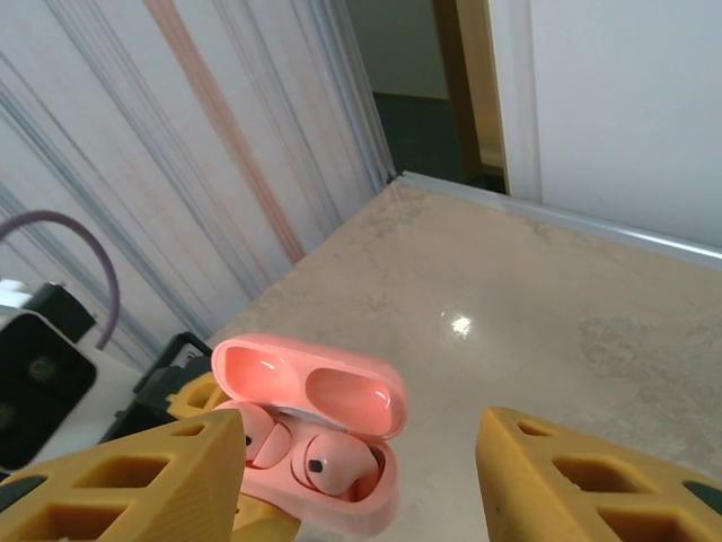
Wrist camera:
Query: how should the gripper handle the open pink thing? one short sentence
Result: Grip it gently by the lower body and keep it upright so nothing falls out or strains the hinge.
Query: Let me know the depth of the case at pixel (340,509). Give it in inches.
Result: About 4.4 inches.
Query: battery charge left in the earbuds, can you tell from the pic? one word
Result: Unknown
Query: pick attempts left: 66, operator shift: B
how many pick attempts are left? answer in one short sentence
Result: There are 66 pick attempts left.
Query: What's the camera's distance to the surface at (586,238)? Give it in inches.
Result: About 24.3 inches.
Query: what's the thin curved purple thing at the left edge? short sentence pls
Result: It looks like a cable.
Query: depth from camera for the surface at (368,142)
Give it in inches.
Result: About 34.2 inches.
